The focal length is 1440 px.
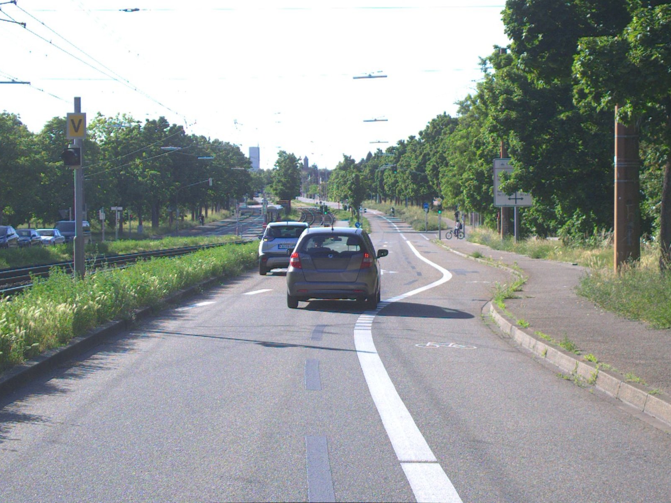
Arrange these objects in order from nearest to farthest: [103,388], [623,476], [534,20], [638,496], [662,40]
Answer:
[638,496], [623,476], [103,388], [662,40], [534,20]

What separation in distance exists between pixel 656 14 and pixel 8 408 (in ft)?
54.0

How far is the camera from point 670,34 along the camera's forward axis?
21.9 metres

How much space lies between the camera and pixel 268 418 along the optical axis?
11489 mm

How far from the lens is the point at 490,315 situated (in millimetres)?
26108

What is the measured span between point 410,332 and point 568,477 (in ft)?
39.7

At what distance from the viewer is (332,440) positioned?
33.7 feet

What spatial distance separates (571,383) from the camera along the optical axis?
48.2ft

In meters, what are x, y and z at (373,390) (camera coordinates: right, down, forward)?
(0.36, 1.30, 13.56)

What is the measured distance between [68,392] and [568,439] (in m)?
5.04

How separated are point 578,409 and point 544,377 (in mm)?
2683

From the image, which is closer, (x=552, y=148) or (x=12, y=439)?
(x=12, y=439)

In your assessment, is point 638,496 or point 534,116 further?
point 534,116

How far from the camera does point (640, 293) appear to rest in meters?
23.3

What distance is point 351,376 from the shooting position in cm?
1482

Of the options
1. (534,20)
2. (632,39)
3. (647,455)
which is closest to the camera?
(647,455)

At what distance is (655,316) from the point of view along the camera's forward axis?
19.8 m

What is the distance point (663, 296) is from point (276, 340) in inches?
227

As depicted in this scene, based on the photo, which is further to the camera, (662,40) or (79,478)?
(662,40)

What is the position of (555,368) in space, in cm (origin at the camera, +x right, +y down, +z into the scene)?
(250, 132, 1637)

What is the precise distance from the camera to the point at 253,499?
811 centimetres

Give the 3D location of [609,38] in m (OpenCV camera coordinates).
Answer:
(4.73, -3.66, 24.92)

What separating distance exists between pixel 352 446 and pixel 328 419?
49.5 inches
